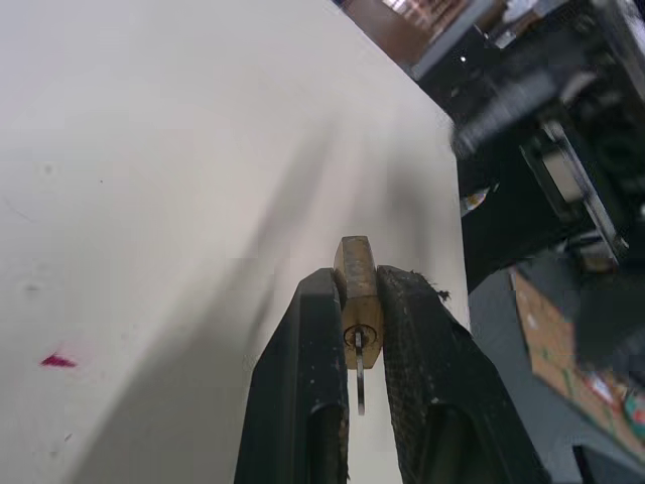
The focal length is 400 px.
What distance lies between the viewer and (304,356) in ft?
0.22

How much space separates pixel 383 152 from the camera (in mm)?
299

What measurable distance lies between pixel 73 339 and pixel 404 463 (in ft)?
0.29

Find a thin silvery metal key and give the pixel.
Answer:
(360, 377)

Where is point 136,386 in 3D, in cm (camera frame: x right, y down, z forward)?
(-5.1, 3.9, 10.9)

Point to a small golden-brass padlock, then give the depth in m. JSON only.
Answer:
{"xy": [358, 301], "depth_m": 0.087}

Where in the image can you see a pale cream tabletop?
(181, 203)

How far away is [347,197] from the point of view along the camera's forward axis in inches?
9.11

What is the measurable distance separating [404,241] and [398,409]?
18.2 cm

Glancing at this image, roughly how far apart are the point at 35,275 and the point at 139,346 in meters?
0.03

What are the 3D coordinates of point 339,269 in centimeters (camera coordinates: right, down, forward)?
(0.4, 0.7, 10.3)

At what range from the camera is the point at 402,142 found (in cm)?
33.5

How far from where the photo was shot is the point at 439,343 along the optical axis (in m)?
0.07

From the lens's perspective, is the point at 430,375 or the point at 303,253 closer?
the point at 430,375

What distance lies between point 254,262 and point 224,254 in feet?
0.04

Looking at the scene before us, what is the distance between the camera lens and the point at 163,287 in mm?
128

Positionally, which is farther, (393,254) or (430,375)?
(393,254)

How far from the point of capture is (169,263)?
13.4 centimetres

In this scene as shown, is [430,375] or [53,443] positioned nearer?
[430,375]

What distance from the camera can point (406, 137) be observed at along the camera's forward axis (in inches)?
13.70
